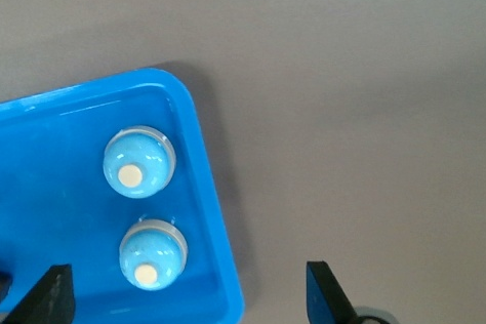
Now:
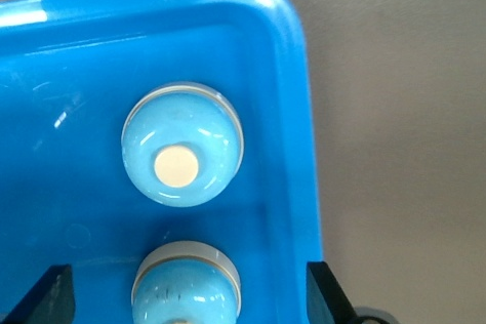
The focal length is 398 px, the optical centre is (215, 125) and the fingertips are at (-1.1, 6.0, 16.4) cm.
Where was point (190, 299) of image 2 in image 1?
[150, 252]
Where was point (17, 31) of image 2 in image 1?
[42, 109]
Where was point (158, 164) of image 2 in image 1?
[120, 175]
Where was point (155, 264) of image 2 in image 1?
[132, 234]
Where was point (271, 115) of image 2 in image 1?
[185, 142]
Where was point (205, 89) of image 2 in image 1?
[148, 130]
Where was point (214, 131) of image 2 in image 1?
[152, 154]
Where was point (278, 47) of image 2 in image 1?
[178, 107]
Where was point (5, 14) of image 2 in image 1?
[34, 101]
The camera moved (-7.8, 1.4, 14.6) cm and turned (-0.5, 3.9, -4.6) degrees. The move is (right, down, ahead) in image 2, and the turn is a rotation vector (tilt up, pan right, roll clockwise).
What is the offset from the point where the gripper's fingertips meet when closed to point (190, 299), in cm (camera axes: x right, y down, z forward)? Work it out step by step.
Same point in image 1: (150, 252)
Lens distortion: small
With the camera's turn undone = (150, 252) rotated by (0.5, -3.9, 4.6) degrees = (112, 243)
Parallax in x = 112 − 190 = -78 px
Pixels from centre = 112 − 215 = -103 px
Depth = (focal length × move right − pixels from centre × move ahead) ÷ parallax = (398 × (-7.8) − (-103) × 14.6) ÷ (-78) = (-3104.4 − (-1503.8)) ÷ (-78) = -1600.6 ÷ (-78) = 20.5 cm
Right of the camera = (x − centre x) × depth ÷ focal length = (190 − 215) × 20.5 ÷ 398 = -1.3 cm
Down from the camera = (y − centre y) × depth ÷ focal length = (299 − 125) × 20.5 ÷ 398 = 9.0 cm
From the fingertips = (right, down, depth) − fingertips = (-1.3, 9.0, 20.5) − (-1.1, 6.0, 16.4) = (-0.2, 3.0, 4.1) cm
Between the fingers? no
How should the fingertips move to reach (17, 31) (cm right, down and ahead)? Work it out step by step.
Same point in image 1: (42, 109)
Lens distortion: small
With the camera's turn undone = (42, 109) rotated by (0.5, -3.9, 4.6) degrees = (11, 90)
Parallax in y = 90 − 31 = 59 px
Pixels from centre = 90 − 125 = -35 px
Depth = (focal length × move down − pixels from centre × move ahead) ÷ parallax = (398 × 1.4 − (-35) × 14.6) ÷ 59 = (557.2 − (-511)) ÷ 59 = 1068.2 ÷ 59 = 18.1 cm
Right of the camera = (x − centre x) × depth ÷ focal length = (17 − 215) × 18.1 ÷ 398 = -9.0 cm
Down from the camera = (y − centre y) × depth ÷ focal length = (31 − 125) × 18.1 ÷ 398 = -4.3 cm
From the fingertips = (right, down, depth) − fingertips = (-9.0, -4.3, 18.1) − (-1.1, 6.0, 16.4) = (-7.9, -10.3, 1.7) cm
Between the fingers? no
